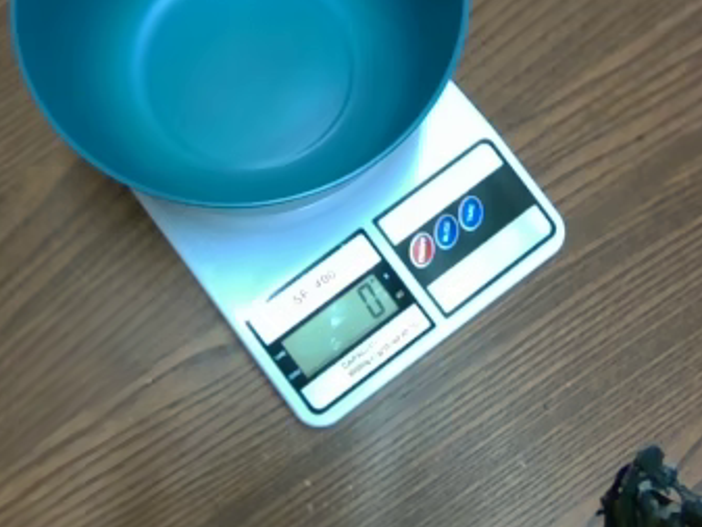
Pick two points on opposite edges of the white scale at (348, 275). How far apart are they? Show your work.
True size ~ 15.2 cm
Edges: (225, 316), (489, 123)
Size in the image = sqrt((489 - 225)**2 + (316 - 123)**2) = 327 px
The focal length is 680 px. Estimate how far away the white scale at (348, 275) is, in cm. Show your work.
Depth = focal length * true size / size in the image = 680 * 15.2 / 327 = 31.6 cm
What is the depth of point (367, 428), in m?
0.313
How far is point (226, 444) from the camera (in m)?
0.314
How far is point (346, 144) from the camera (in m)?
0.292
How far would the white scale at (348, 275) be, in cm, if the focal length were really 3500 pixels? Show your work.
Depth = focal length * true size / size in the image = 3500 * 15.2 / 327 = 162.7 cm
